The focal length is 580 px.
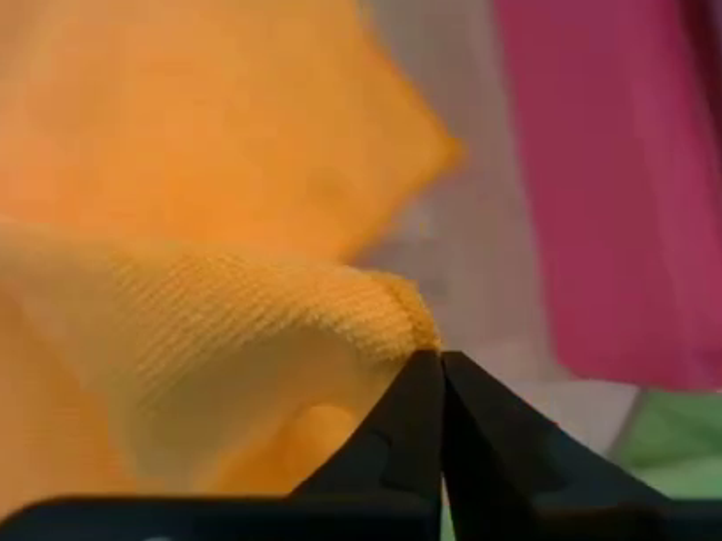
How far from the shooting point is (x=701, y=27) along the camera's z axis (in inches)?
14.18

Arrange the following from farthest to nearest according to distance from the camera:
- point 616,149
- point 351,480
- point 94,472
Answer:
point 616,149, point 94,472, point 351,480

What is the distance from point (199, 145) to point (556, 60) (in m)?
0.16

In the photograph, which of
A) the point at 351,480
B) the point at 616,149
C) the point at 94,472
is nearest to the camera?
the point at 351,480

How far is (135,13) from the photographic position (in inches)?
7.21

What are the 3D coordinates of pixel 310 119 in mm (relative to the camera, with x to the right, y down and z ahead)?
(-17, -53, 206)

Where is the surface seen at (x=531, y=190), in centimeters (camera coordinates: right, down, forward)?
(7.6, -3.6, 25.4)

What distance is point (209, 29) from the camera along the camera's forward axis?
19.4 cm

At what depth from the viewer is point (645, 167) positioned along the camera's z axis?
0.21m

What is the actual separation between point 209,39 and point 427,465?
0.17 meters

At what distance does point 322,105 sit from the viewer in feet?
0.69

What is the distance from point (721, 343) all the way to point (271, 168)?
0.883 ft

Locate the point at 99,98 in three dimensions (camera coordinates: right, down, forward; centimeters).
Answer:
(-7.6, -5.0, 17.3)

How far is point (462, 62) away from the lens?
0.25 metres

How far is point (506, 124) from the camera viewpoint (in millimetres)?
257

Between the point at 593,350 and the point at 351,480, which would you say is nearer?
the point at 351,480

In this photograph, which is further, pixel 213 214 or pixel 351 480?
pixel 213 214

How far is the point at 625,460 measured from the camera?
252mm

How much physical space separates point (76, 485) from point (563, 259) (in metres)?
0.20

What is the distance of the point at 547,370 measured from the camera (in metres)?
0.24

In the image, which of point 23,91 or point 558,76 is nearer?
point 23,91

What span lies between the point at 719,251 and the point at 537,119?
165mm

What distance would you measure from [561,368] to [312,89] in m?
0.15
